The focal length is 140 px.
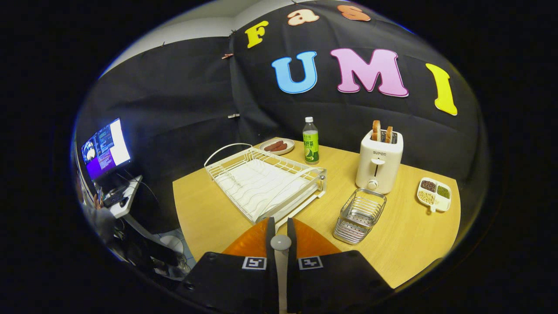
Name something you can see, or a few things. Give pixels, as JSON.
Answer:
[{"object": "orange plate", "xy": [311, 240]}]

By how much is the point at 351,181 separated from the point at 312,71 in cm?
66.1

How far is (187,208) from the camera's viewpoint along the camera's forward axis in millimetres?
427

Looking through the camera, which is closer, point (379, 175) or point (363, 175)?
point (379, 175)

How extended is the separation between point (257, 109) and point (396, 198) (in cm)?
109.0

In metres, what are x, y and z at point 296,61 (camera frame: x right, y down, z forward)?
(0.077, -0.679, 0.624)

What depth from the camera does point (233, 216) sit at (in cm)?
37.4

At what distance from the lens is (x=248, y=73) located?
89.7 centimetres

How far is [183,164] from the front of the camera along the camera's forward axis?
911 millimetres

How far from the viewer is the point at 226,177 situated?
0.58 meters

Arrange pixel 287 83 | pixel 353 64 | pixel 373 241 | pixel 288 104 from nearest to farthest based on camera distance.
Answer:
pixel 373 241 < pixel 353 64 < pixel 287 83 < pixel 288 104

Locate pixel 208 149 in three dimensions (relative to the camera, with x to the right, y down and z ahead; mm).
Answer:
(-591, -124, 1023)

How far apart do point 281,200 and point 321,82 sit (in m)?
0.68

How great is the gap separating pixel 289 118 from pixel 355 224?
0.83 m

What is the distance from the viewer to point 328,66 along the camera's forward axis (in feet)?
1.78

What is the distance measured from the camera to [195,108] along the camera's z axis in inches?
32.92

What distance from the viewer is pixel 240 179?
1.810 ft

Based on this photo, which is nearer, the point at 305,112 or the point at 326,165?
the point at 326,165
